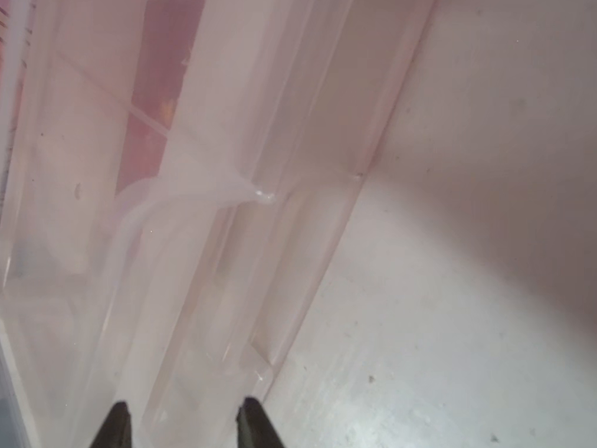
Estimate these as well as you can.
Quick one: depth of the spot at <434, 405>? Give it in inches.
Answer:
About 5.8 in
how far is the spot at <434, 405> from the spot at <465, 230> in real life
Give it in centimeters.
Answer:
About 5.3 cm
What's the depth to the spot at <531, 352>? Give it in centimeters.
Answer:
About 13.4 cm
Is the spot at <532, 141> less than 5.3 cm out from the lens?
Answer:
No
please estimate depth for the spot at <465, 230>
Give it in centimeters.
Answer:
About 14.2 cm
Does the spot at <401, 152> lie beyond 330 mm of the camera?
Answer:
No
